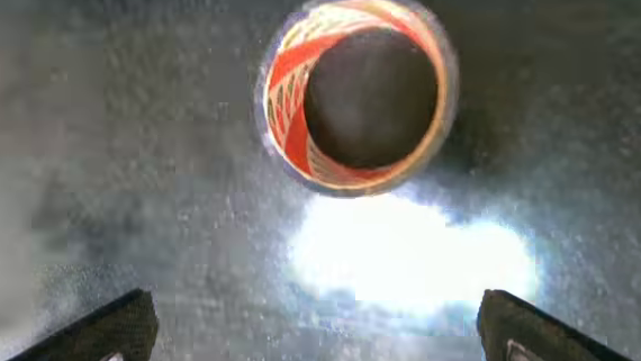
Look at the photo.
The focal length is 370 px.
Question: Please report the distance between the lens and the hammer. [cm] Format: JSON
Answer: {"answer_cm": null}

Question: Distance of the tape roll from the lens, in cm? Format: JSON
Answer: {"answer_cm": 20.6}

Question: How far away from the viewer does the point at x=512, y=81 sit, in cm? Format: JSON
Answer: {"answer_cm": 18.1}

